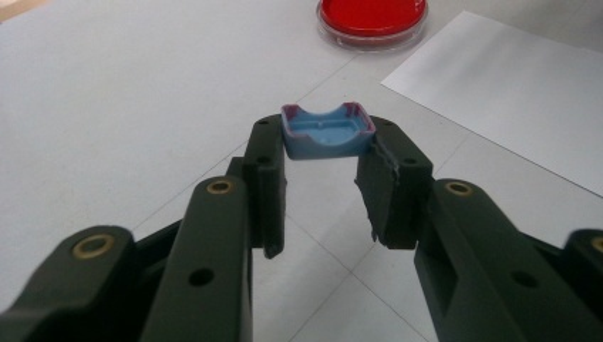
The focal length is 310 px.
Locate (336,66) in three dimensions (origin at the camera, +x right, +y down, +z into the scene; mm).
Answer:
(24, -72, 212)

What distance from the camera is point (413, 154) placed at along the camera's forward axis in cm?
8.7

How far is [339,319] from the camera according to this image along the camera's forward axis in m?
0.124

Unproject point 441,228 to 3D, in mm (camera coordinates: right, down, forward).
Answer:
(33, 13, 72)

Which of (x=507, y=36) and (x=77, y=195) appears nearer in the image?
(x=77, y=195)

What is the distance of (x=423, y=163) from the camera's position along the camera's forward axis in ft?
0.271

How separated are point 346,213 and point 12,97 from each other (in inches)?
10.01

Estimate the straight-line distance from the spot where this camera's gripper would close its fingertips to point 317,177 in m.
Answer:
0.056

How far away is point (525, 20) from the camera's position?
22.0 cm

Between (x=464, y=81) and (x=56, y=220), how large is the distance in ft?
0.809

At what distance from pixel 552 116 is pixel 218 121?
0.193 m

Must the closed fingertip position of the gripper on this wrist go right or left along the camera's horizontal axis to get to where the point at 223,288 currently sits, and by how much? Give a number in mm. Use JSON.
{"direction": "left", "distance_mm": 18}

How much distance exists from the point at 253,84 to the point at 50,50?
188mm

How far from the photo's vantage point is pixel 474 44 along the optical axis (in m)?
0.211

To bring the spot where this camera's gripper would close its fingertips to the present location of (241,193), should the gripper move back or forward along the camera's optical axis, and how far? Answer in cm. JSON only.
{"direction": "back", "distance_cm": 3.2}

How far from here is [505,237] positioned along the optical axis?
0.063 meters

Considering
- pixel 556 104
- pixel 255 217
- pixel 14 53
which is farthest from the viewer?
pixel 14 53

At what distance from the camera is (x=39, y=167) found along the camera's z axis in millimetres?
183

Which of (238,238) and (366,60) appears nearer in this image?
(238,238)

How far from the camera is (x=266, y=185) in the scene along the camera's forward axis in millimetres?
81

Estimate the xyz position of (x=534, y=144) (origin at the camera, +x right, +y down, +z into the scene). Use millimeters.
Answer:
(122, -14, 161)

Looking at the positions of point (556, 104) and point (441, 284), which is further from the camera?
point (556, 104)

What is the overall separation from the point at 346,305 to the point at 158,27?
26.2 cm

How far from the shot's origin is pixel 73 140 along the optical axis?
0.634ft

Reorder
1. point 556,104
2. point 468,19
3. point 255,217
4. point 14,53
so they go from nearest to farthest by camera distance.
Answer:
1. point 255,217
2. point 556,104
3. point 468,19
4. point 14,53

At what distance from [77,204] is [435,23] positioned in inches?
10.36

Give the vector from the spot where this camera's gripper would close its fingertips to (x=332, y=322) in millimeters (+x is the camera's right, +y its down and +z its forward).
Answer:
(7, 65, 16)
